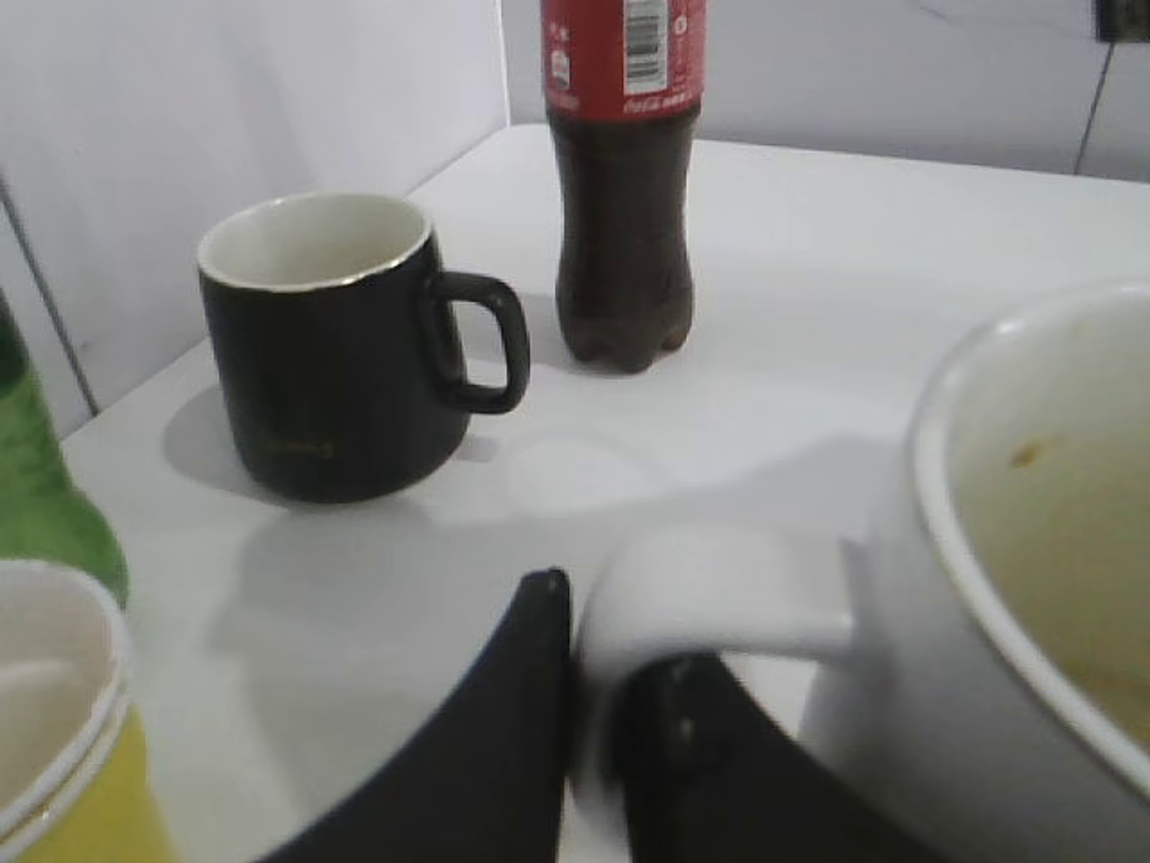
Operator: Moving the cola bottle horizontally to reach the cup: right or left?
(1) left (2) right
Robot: (2)
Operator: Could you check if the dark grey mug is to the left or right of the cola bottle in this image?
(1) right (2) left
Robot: (2)
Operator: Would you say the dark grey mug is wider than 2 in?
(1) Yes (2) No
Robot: (1)
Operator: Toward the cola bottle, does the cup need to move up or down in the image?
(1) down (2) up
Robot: (2)
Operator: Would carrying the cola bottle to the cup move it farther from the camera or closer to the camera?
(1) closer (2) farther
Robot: (1)
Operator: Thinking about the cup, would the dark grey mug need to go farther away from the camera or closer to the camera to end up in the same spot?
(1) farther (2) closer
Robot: (2)
